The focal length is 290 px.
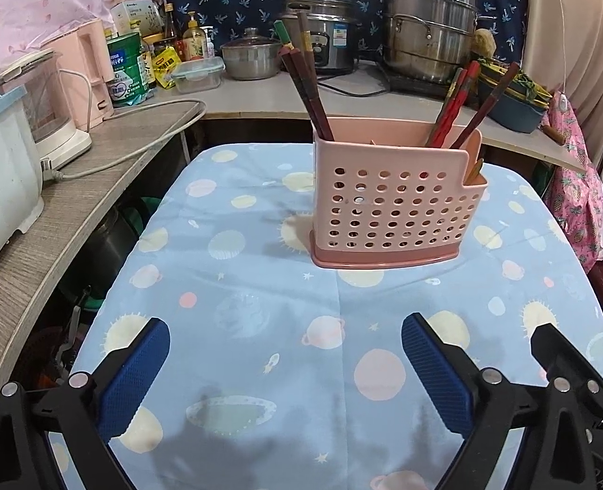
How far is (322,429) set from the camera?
20.0 cm

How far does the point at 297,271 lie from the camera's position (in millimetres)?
313

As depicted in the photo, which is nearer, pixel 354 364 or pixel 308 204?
pixel 354 364

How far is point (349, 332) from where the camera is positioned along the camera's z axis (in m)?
0.262

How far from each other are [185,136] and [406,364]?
25.56 inches

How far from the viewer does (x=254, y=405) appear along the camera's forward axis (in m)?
0.213

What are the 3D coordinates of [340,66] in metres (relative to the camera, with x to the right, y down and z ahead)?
(0.125, -0.536, 0.748)

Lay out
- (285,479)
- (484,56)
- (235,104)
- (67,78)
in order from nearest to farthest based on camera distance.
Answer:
(285,479)
(67,78)
(235,104)
(484,56)

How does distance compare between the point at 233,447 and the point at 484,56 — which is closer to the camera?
the point at 233,447

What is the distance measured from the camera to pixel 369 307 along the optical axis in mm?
280

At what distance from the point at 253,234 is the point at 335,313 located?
143 mm

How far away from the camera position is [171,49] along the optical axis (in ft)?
2.308

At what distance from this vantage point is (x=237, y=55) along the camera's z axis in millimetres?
671

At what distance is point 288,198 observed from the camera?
40.2 centimetres

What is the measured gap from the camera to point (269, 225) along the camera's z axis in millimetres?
363

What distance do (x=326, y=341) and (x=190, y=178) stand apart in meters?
0.337

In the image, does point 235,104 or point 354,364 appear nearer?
point 354,364

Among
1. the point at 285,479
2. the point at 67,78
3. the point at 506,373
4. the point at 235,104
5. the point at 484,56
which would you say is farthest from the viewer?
the point at 484,56

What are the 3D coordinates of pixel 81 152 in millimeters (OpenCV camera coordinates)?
(-389, -161, 385)

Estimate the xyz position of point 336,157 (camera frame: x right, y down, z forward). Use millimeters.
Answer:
(28, -70, 225)

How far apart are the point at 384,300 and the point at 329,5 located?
2.608ft

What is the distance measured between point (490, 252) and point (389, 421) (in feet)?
0.846

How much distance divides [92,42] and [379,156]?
23.86 inches
